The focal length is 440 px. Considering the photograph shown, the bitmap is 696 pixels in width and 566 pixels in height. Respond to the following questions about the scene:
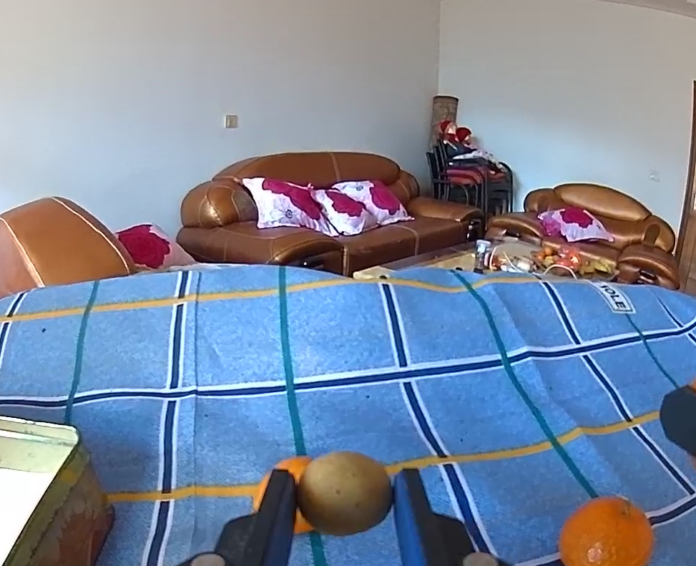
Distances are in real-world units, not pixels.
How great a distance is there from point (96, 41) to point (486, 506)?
2689mm

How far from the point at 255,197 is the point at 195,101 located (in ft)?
2.603

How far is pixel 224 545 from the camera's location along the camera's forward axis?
0.077 metres

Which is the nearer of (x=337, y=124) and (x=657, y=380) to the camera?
(x=657, y=380)

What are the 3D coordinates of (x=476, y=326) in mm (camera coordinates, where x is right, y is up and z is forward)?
(96, -31, 319)

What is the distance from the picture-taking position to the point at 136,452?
0.218 meters

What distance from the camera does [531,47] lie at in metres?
3.594

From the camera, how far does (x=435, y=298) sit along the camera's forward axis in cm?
33.4

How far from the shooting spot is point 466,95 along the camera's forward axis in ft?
13.597

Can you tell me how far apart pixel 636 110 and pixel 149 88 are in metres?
3.812

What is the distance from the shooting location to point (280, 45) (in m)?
2.809

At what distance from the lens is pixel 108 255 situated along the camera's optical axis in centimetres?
106.6

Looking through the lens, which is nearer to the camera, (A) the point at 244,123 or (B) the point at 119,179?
(B) the point at 119,179

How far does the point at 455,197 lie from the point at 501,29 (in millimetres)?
1945

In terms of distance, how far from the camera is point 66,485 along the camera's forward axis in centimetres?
14.1

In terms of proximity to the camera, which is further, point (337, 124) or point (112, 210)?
point (337, 124)

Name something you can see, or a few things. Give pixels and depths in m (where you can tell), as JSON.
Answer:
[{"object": "brownish-green round fruit", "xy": [345, 493], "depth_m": 0.104}, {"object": "orange", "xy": [290, 465]}, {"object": "blue checked cloth", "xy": [429, 348], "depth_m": 0.301}]

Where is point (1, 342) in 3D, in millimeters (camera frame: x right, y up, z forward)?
(-272, -31, 263)
